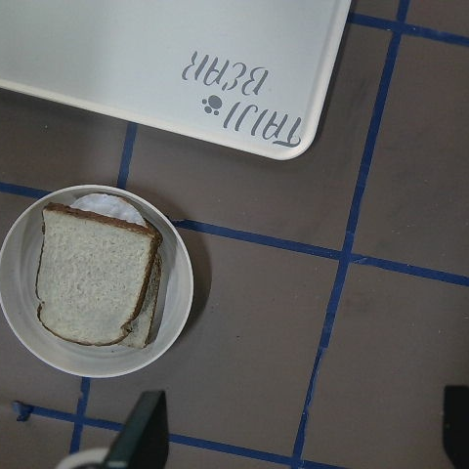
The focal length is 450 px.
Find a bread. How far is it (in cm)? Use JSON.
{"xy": [96, 263], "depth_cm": 44.0}
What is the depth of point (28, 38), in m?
0.456
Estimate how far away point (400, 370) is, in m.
0.494
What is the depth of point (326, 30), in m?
0.453
